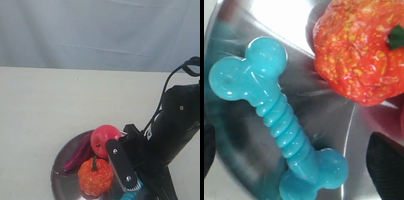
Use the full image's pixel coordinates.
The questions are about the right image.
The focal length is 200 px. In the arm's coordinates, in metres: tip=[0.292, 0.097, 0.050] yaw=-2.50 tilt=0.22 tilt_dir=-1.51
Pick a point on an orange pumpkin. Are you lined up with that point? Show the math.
Orange pumpkin: pixel (363, 54)
Where the gripper would land: (283, 128)
Offset right in the picture ≈ 0.043 m
Offset up in the picture ≈ 0.055 m
Picture right, in the arm's axes = (cos(yaw), sin(yaw)) = (cos(-2.50), sin(-2.50)) = (-0.801, -0.598)
Picture up, in the arm's axes = (-sin(yaw), cos(yaw)) = (0.598, -0.801)
Move = offset right × picture right + offset up × picture up = 0.043 × (-0.801, -0.598) + 0.055 × (0.598, -0.801) = (-0.002, -0.070) m
Goal = tip + move = (0.292, 0.097) + (-0.002, -0.070) = (0.290, 0.027) m
Distance to move = √((-0.002)² + (-0.070)²) = 0.070 m
Lined up (within 0.02 m)? 0.070 ≥ 0.02, so no
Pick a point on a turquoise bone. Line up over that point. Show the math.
Turquoise bone: pixel (281, 118)
Where the gripper would land: (283, 128)
Offset right in the picture ≈ -0.002 m
Offset up in the picture ≈ 0.007 m
Picture right, in the arm's axes = (cos(yaw), sin(yaw)) = (cos(-2.50), sin(-2.50)) = (-0.801, -0.598)
Picture up, in the arm's axes = (-sin(yaw), cos(yaw)) = (0.598, -0.801)
Move = offset right × picture right + offset up × picture up = -0.002 × (-0.801, -0.598) + 0.007 × (0.598, -0.801) = (0.006, -0.004) m
Goal = tip + move = (0.292, 0.097) + (0.006, -0.004) = (0.298, 0.093) m
Distance to move = √(0.006² + (-0.004)²) = 0.007 m
Lined up before moving (within 0.02 m)? 0.007 < 0.02, so yes
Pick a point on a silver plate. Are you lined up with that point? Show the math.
Silver plate: pixel (334, 121)
Where the gripper would land: (283, 128)
Offset right in the picture ≈ 0.048 m
Offset up in the picture ≈ -0.002 m
Picture right, in the arm's axes = (cos(yaw), sin(yaw)) = (cos(-2.50), sin(-2.50)) = (-0.801, -0.598)
Picture up, in the arm's axes = (-sin(yaw), cos(yaw)) = (0.598, -0.801)
Move = offset right × picture right + offset up × picture up = 0.048 × (-0.801, -0.598) + (-0.002) × (0.598, -0.801) = (-0.040, -0.027) m
Goal = tip + move = (0.292, 0.097) + (-0.040, -0.027) = (0.252, 0.070) m
Distance to move = √((-0.040)² + (-0.027)²) = 0.048 m
Lined up (within 0.02 m)? 0.048 ≥ 0.02, so no
